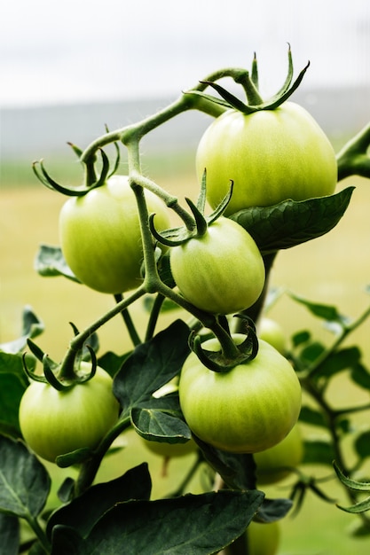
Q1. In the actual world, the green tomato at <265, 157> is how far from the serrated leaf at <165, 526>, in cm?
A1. 17.1

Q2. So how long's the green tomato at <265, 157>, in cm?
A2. 6.1

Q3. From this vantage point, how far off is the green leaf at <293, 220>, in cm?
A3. 46.6

